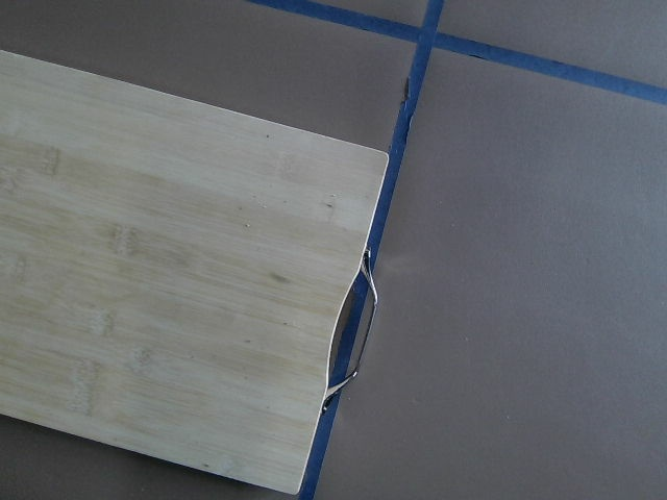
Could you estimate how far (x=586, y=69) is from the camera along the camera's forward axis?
330mm

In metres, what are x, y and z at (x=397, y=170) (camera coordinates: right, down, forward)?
(0.044, -0.054, 0.335)

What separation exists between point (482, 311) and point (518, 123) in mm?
133

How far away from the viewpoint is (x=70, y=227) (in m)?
0.329

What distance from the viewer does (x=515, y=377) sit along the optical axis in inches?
13.32

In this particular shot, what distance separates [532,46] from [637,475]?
1.017 feet

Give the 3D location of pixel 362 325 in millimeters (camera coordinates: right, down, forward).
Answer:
(19, 54, 338)

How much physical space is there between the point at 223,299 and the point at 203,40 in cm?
18.1

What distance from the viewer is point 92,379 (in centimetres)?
33.3

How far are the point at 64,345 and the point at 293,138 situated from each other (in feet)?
0.700

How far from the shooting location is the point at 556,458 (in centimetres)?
33.9

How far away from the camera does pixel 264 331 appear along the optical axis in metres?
0.329

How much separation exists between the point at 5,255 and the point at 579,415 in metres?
0.414

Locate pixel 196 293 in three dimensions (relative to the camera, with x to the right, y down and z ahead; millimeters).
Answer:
(-94, 31, 329)

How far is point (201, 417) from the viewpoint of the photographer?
332mm

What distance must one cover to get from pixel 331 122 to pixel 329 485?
0.256 metres

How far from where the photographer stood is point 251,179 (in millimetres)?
325

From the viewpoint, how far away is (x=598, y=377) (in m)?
0.337
